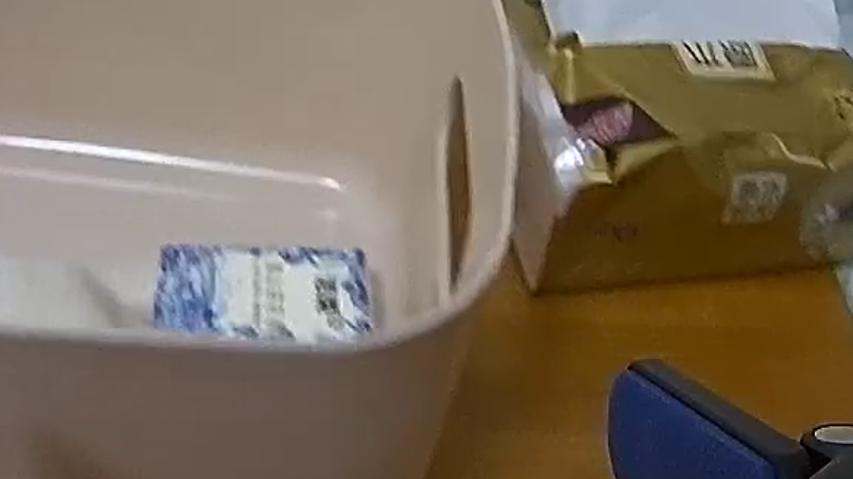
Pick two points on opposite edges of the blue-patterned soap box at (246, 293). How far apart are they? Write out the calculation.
Actual size ≈ 6.2 cm
Edge pixels: (156, 292), (370, 295)
Size in pixels = sqrt((370 - 156)^2 + (295 - 292)^2) = 214 px
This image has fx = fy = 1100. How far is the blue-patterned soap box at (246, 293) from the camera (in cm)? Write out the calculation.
Distance from the camera = focal length * actual size / size in pixels = 1100 * 6.2 / 214 = 31.9 cm
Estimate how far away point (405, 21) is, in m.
0.339
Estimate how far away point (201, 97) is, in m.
0.380
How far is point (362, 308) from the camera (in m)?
0.312
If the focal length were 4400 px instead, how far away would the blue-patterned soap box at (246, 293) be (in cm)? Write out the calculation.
Distance from the camera = focal length * actual size / size in pixels = 4400 * 6.2 / 214 = 127.5 cm
